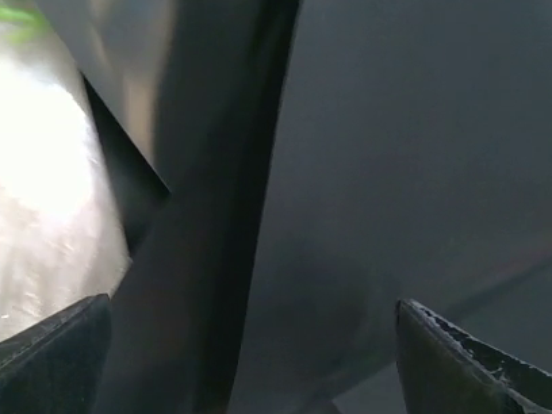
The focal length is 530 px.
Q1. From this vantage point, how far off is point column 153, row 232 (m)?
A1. 0.201 m

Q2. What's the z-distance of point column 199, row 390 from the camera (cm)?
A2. 20.0 cm

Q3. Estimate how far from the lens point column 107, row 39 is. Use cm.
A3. 20.3 cm

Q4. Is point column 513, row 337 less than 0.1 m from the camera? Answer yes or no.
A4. No

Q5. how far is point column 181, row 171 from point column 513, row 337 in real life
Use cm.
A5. 18.1 cm

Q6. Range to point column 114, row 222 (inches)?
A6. 8.3 in

